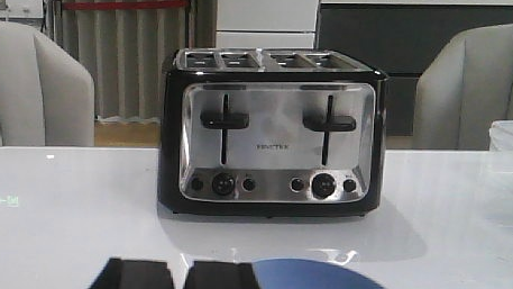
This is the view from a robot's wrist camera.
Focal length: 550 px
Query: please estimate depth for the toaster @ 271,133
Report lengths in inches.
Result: 24.3 inches
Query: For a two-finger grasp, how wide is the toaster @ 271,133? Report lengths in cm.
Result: 25.3 centimetres
